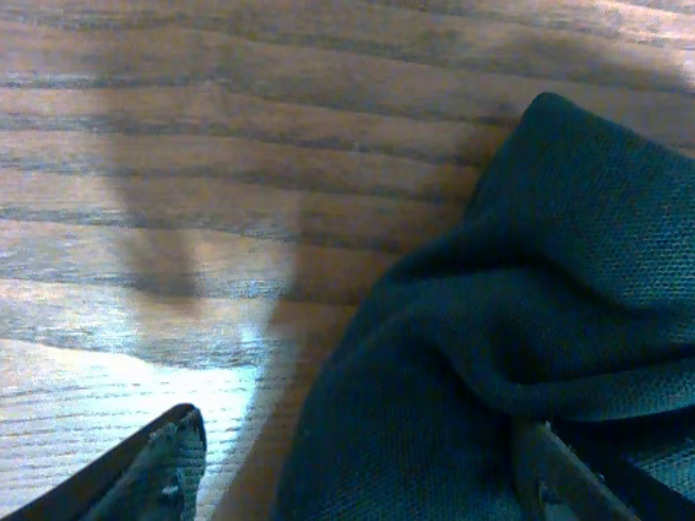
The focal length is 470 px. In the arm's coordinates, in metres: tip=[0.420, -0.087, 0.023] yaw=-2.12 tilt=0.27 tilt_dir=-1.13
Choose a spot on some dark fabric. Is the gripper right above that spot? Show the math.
Dark fabric: at (605, 310)
Going straight down, the gripper lands at: (355, 427)
Offset right in the image ≈ 0.048 m
Offset up in the image ≈ 0.026 m
Image right, in the arm's axes = (cos(yaw), sin(yaw)) = (cos(-2.12), sin(-2.12)) = (-0.522, -0.853)
Image up, in the arm's axes = (-sin(yaw), cos(yaw)) = (0.853, -0.522)
Move = offset right × image right + offset up × image up = 0.048 × (-0.522, -0.853) + 0.026 × (0.853, -0.522) = (-0.003, -0.055) m
New position = tip + move = (0.420, -0.087) + (-0.003, -0.055) = (0.417, -0.142) m
Distance to move = √((-0.003)² + (-0.055)²) = 0.055 m
Lined up (within 0.02 m)? 0.055 ≥ 0.02, so no
